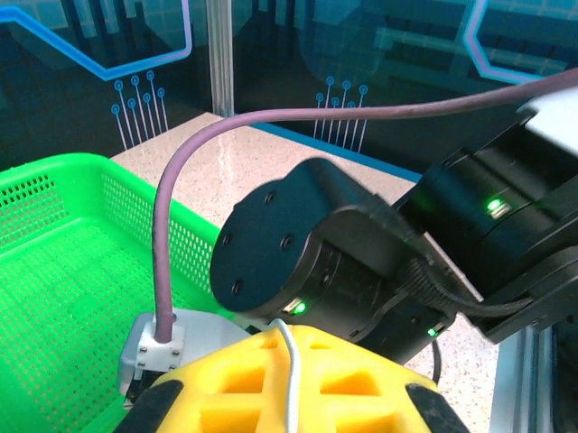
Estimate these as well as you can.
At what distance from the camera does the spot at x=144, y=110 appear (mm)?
703 mm

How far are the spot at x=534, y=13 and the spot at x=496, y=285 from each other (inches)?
22 in

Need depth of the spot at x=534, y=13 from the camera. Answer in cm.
50 cm

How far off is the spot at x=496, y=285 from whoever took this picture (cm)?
14 cm

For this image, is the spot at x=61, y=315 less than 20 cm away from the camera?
no

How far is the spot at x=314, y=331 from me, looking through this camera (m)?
0.08 m

